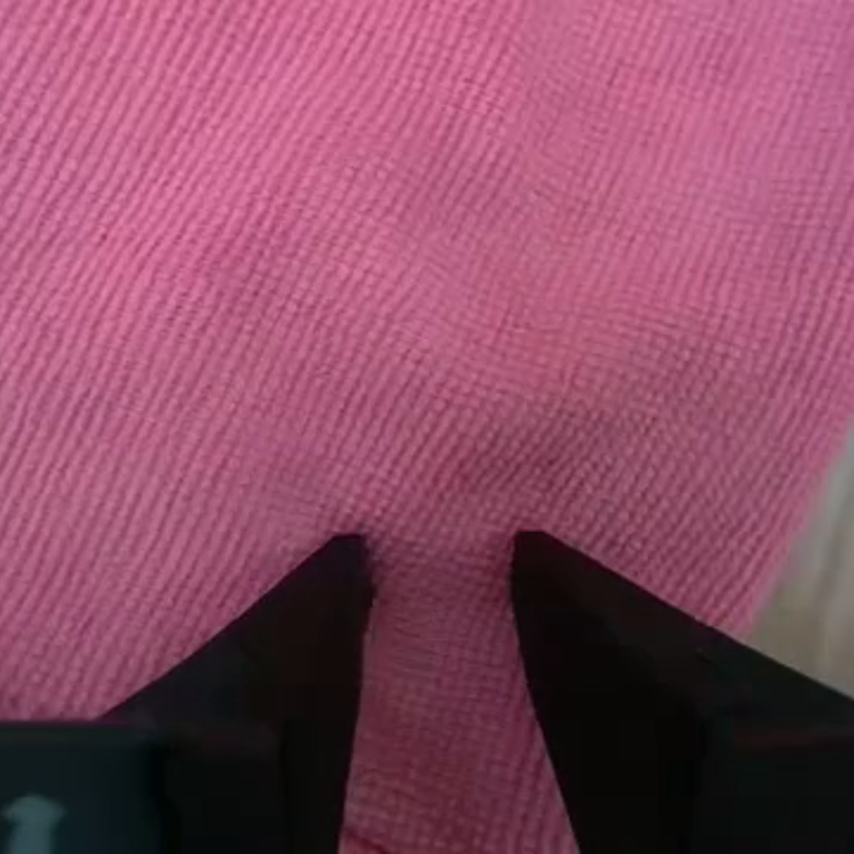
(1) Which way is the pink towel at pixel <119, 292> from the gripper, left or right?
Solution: Left.
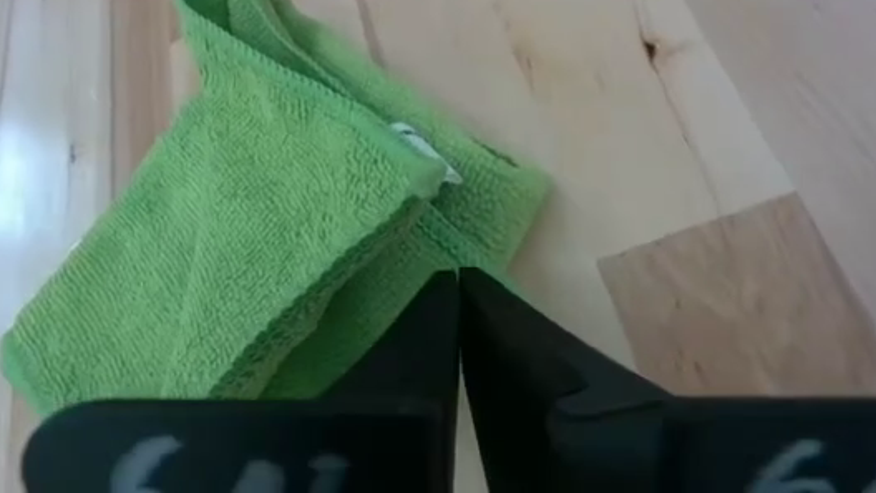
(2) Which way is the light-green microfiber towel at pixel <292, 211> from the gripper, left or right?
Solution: Left.
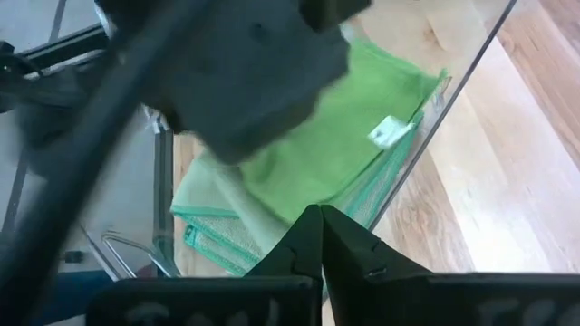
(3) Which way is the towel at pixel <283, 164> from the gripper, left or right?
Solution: Left.
